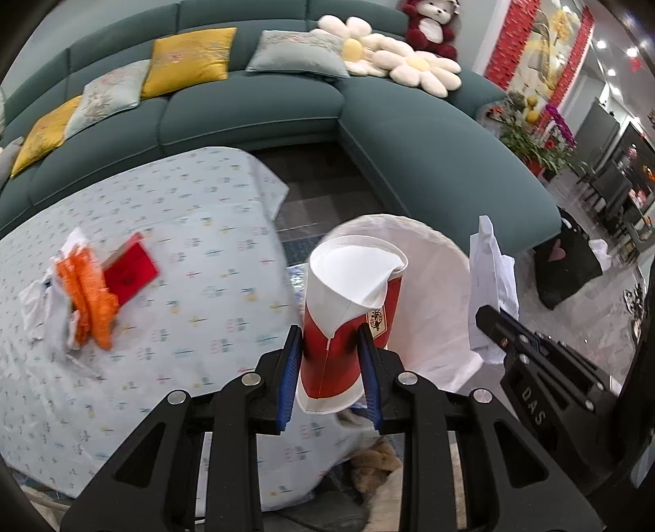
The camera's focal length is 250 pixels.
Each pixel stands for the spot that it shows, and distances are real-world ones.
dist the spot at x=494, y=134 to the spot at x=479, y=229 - 75.2 in
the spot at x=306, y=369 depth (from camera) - 4.6 in
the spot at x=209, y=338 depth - 9.6 in
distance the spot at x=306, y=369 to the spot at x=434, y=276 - 12.7 in
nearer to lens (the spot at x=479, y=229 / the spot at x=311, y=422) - The spot at x=479, y=229
